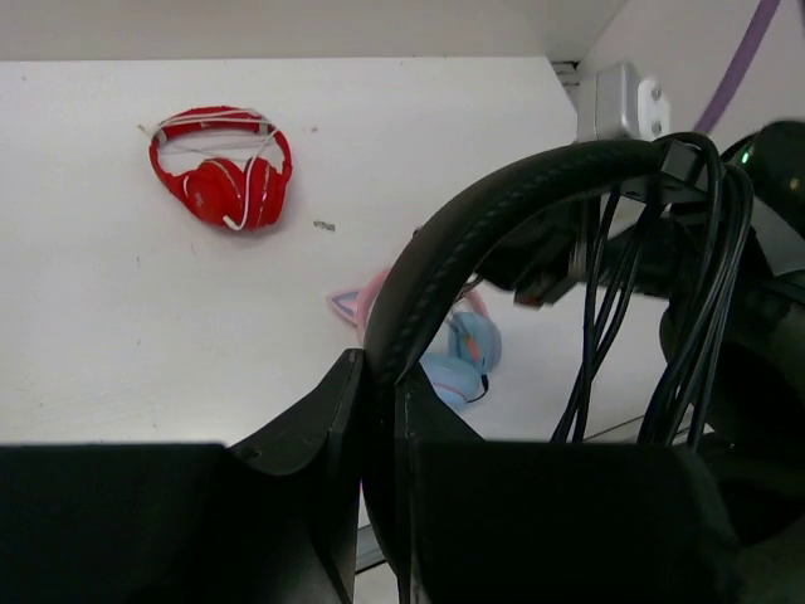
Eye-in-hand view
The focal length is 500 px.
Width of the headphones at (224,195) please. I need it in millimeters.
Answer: 189 millimeters
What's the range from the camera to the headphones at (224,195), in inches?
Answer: 23.0 inches
